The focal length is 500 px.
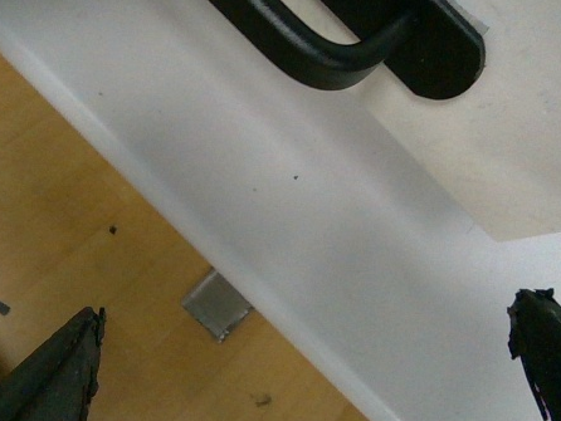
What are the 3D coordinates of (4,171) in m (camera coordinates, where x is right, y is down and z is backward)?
(-0.554, -0.078, -0.962)

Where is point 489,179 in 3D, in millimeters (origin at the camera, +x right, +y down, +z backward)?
(64, -10, -159)

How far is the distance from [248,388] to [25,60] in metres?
0.871

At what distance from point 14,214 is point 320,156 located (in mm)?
851

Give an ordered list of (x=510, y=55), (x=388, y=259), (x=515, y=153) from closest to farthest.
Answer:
1. (x=510, y=55)
2. (x=515, y=153)
3. (x=388, y=259)

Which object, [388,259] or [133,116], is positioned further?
[388,259]

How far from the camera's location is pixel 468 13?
120 millimetres

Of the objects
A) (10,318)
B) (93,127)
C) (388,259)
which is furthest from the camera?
(10,318)

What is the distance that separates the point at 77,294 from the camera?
37.75 inches

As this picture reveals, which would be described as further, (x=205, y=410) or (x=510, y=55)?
(x=205, y=410)

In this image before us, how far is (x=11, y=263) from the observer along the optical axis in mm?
936

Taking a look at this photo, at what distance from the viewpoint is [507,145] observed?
143 millimetres

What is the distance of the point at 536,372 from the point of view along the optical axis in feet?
0.321

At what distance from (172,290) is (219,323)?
0.379 ft

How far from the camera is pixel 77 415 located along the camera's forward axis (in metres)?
0.087

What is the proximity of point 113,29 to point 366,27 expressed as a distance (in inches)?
7.63

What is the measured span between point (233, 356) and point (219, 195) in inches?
31.34

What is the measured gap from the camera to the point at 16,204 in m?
0.958

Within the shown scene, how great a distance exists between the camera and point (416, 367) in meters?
0.299

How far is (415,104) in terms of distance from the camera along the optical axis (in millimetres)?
155

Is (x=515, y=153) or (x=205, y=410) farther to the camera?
(x=205, y=410)

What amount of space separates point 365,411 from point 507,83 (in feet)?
0.712

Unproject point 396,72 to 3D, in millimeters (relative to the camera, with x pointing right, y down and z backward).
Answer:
(33, -40, -146)
